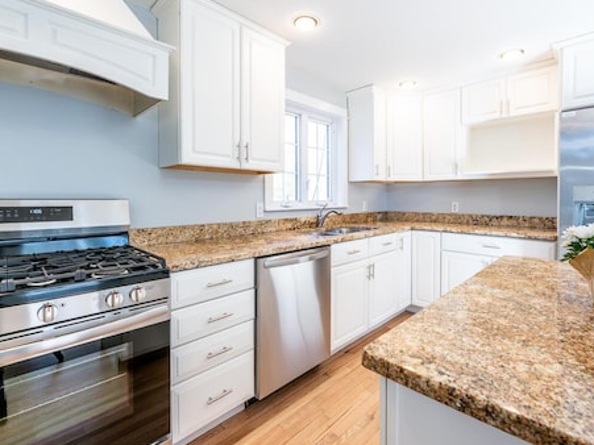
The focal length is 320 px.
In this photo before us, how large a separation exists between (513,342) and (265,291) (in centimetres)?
131

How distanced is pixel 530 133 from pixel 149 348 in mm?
3420

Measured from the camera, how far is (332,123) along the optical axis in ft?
10.8

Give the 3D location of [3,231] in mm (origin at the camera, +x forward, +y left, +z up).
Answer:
(1507, 1297, -31)

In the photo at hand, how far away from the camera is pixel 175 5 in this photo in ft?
5.73

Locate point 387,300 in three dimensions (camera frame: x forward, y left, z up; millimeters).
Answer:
(2840, -812, -681)

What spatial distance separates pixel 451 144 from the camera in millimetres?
3046

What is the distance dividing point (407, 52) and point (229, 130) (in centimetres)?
155

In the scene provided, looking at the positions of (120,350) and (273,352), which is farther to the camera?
(273,352)

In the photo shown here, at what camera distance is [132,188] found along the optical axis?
75.1 inches

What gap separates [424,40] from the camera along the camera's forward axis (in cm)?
220

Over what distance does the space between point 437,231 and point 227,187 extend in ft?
6.20

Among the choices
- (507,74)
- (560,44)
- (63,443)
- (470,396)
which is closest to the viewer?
(470,396)

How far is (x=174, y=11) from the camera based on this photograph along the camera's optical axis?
5.78 ft

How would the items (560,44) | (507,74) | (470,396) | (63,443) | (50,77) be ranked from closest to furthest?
(470,396), (63,443), (50,77), (560,44), (507,74)

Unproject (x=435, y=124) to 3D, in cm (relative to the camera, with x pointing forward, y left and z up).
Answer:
(315, -142, 101)

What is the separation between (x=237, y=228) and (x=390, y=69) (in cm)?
191

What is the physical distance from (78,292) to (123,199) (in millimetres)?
832

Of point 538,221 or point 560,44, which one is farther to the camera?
point 538,221

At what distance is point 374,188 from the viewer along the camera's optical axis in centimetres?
371

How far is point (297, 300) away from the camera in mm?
1971

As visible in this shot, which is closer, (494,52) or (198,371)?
(198,371)

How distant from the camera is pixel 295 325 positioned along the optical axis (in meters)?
1.98
